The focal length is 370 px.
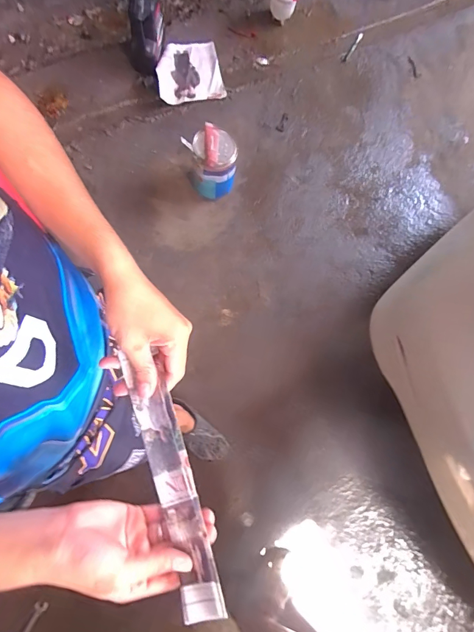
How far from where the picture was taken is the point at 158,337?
371 millimetres

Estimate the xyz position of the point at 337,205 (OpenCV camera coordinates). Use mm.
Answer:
(409, -452, 1508)

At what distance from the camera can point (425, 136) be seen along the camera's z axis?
1.597 meters

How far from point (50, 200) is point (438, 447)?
3.407 ft

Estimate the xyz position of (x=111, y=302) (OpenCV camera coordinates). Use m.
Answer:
(-0.118, -0.013, 0.357)

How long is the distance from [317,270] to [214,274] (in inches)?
15.79

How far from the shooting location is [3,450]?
0.357m

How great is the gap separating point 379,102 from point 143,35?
968 millimetres

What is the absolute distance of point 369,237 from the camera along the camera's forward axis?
4.905ft

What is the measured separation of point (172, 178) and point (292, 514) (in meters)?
1.293

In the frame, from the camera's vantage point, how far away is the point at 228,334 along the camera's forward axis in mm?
1404

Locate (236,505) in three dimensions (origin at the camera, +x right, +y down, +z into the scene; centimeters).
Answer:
(-0.2, 64.3, 127.2)

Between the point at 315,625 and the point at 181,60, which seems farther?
the point at 181,60

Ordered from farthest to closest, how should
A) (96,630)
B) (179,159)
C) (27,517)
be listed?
(179,159) → (96,630) → (27,517)

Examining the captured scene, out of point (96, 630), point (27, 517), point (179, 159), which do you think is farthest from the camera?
point (179, 159)

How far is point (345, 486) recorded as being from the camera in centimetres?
129.5

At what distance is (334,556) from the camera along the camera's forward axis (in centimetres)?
127.4

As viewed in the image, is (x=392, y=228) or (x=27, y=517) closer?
(x=27, y=517)

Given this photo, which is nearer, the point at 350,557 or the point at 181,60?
the point at 350,557

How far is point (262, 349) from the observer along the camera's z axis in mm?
1397

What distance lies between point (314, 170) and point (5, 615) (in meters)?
1.846

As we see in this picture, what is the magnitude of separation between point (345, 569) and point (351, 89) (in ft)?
6.138

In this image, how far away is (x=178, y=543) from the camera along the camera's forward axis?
36.3cm
